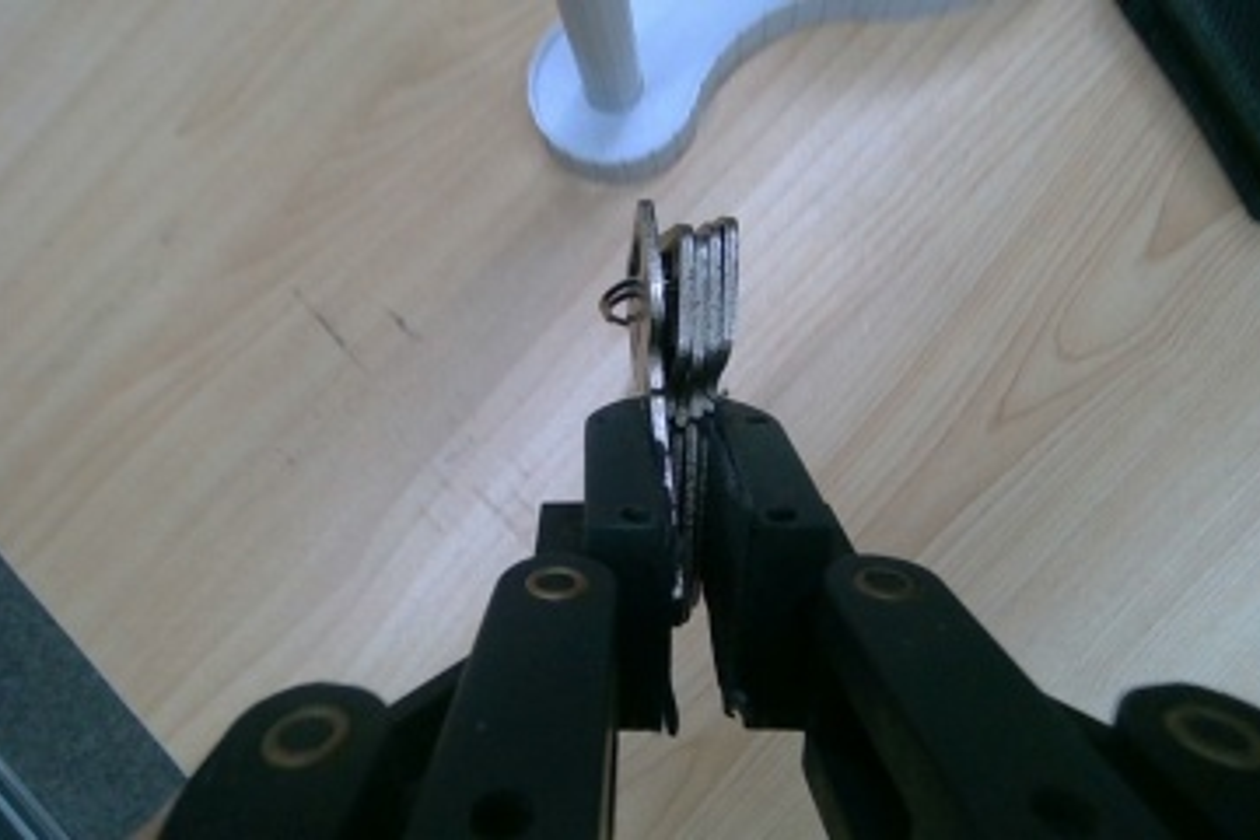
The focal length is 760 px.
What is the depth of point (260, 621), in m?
0.265
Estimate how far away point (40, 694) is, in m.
0.956
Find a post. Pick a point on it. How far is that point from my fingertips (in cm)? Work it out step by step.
Where the fingertips would meet: pixel (663, 470), depth ≈ 11.4 cm
Post: pixel (600, 54), depth ≈ 22.4 cm
Ahead = object depth − fingertip depth = 22.4 − 11.4 = 11.0 cm
Right of the fingertips ≈ -0.9 cm
Down from the fingertips ≈ -11.6 cm
Total distance = √(ahead² + right² + down²) = √(11.0² + (-0.9)² + (-11.6)²) = 16.0 cm
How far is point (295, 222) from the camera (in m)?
0.276
